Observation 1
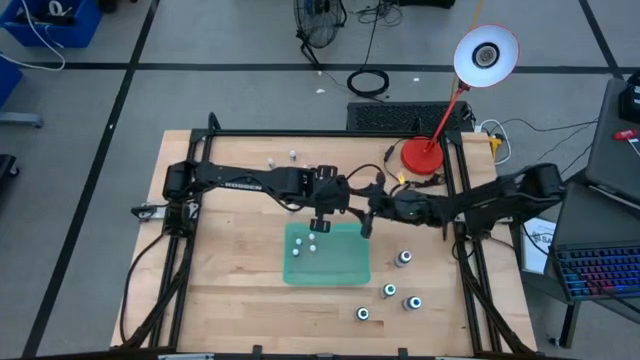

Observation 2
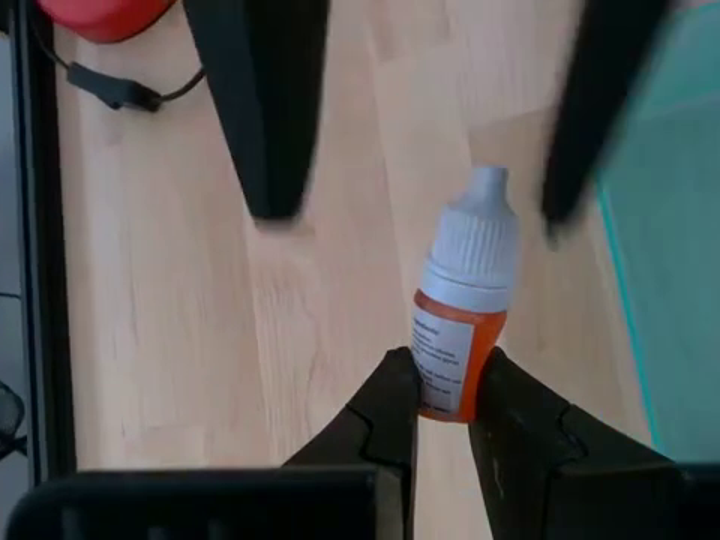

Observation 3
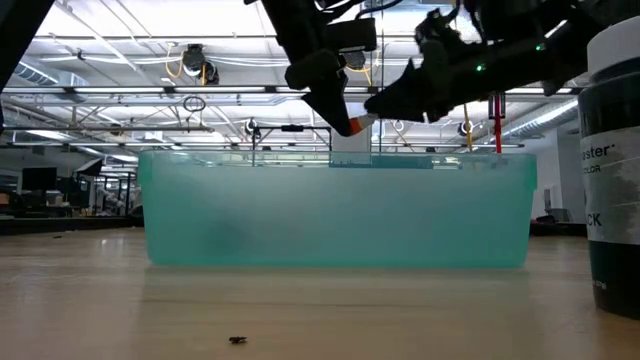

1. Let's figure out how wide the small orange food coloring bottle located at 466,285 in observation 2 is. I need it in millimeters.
17 millimeters
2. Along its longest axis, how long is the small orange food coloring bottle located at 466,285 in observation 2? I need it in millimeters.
50 millimeters
